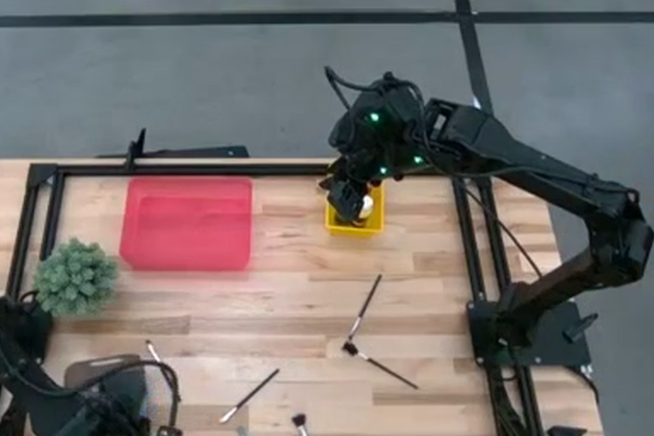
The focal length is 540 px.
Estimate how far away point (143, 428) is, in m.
0.77
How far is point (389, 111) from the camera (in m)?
0.69
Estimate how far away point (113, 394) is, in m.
0.75
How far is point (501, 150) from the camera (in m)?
0.65
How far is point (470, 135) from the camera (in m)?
0.65
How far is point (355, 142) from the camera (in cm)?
75.2
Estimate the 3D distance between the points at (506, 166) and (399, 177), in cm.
15.3
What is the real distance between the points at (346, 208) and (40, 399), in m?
0.46
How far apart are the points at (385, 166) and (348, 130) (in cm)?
7.3
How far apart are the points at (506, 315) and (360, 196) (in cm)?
34.7
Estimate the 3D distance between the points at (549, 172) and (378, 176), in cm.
22.1
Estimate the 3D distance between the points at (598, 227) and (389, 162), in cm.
26.5
